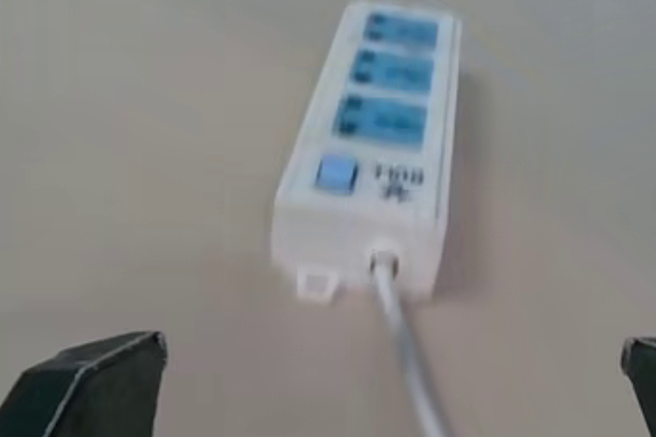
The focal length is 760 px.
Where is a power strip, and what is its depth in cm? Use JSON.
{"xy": [361, 194], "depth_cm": 26.5}
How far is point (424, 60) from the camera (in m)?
0.335
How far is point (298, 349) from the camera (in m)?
0.260
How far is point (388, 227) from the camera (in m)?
0.261
